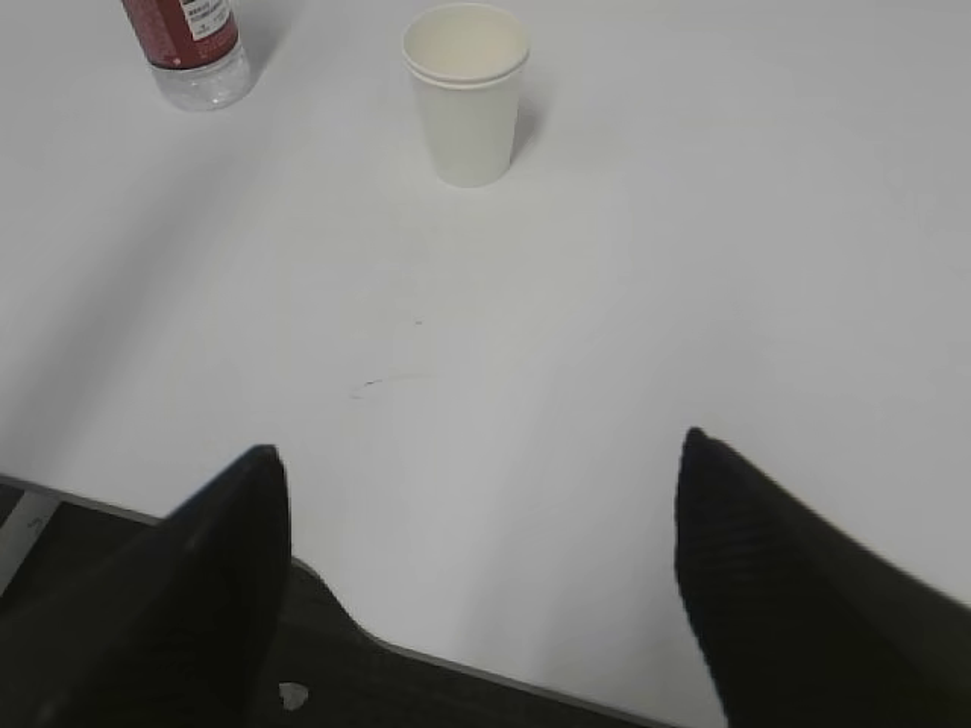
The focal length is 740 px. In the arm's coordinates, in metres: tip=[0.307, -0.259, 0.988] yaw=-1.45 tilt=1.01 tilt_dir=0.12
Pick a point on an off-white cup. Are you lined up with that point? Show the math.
Off-white cup: at (466, 52)
Where the gripper would land if lowered straight down: (481, 700)
Error right in the image ≈ -0.002 m
Error up in the image ≈ 0.353 m
Image right, in the arm's axes = (cos(yaw), sin(yaw)) = (cos(-1.45), sin(-1.45)) = (0.121, -0.993)
Image up, in the arm's axes = (-sin(yaw), cos(yaw)) = (0.993, 0.121)
Move = error right * image right + error up * image up = -0.002 * (0.121, -0.993) + 0.353 * (0.993, 0.121) = (0.350, 0.045) m
New position = tip + move = (0.307, -0.259) + (0.350, 0.045) = (0.657, -0.214) m
Length of the move = sqrt(0.350^2 + 0.045^2) = 0.353 m
Lined up (within 0.02 m)? 0.353 >= 0.02, so no
